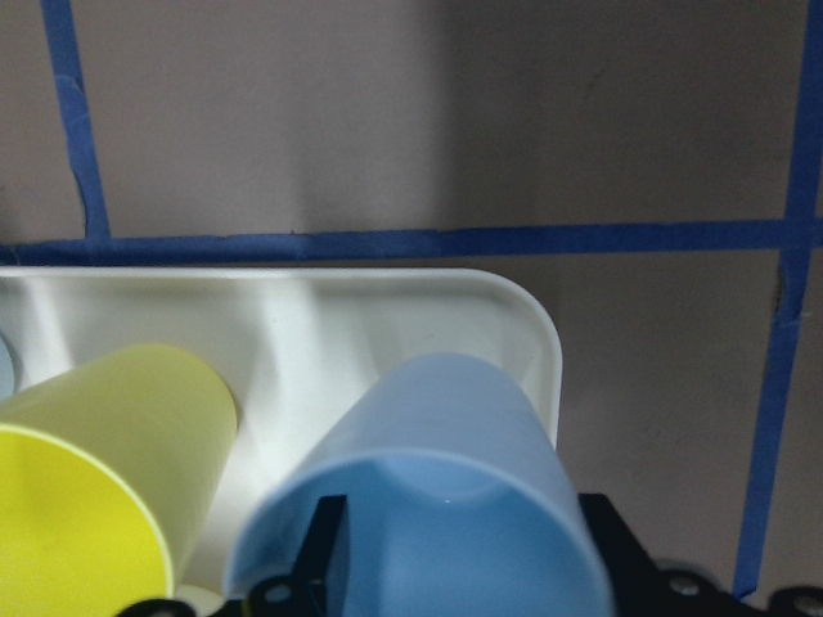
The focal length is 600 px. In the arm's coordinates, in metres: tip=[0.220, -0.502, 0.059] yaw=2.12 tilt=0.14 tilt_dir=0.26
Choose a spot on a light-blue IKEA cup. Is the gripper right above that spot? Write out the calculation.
Light-blue IKEA cup: at (467, 526)
Spot straight below the gripper: (457, 456)
Gap right in the picture ≈ 0.002 m
Gap up in the picture ≈ -0.015 m
Picture right, in the arm's axes = (cos(yaw), sin(yaw)) = (cos(2.12), sin(2.12)) = (-0.522, 0.853)
Picture up, in the arm's axes = (-sin(yaw), cos(yaw)) = (-0.853, -0.522)
Move = gap right * picture right + gap up * picture up = 0.002 * (-0.522, 0.853) + (-0.015) * (-0.853, -0.522) = (0.012, 0.010) m
Target = tip + move = (0.220, -0.502) + (0.012, 0.010) = (0.232, -0.492) m
Distance to move = sqrt(0.012^2 + 0.010^2) = 0.016 m
Lined up (within 0.02 m)? 0.016 < 0.02, so yes
